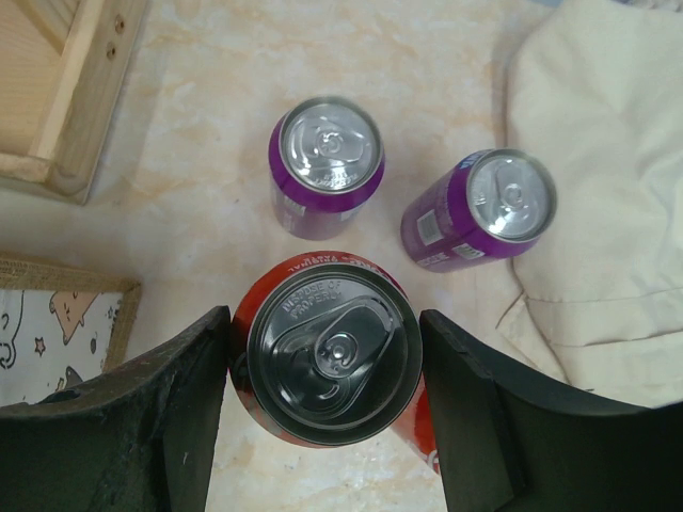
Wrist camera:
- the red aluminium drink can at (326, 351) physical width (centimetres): 5.8
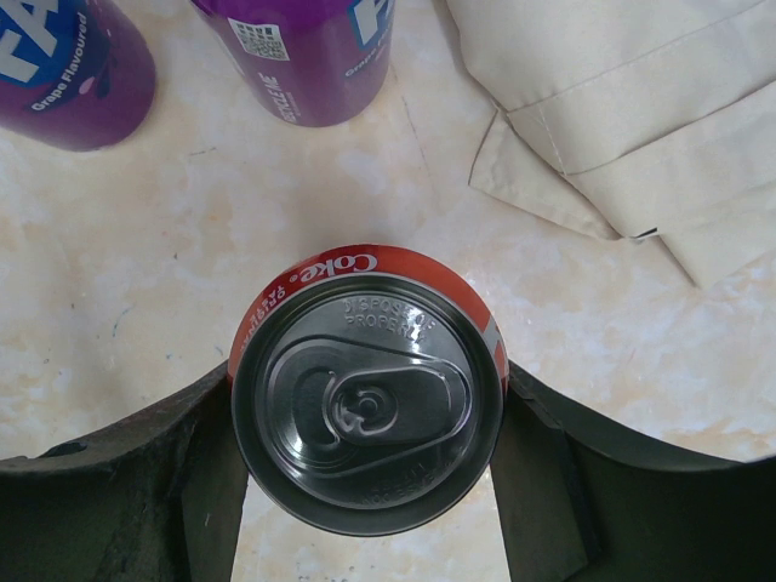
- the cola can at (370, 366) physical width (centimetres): 5.4
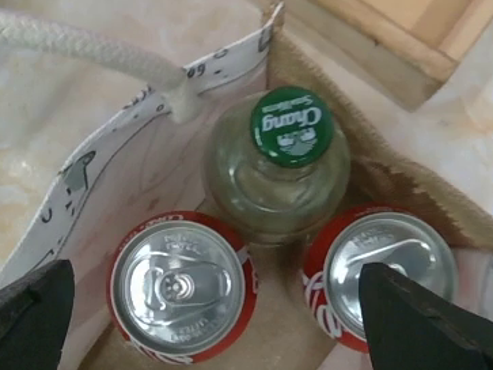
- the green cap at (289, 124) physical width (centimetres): 2.6
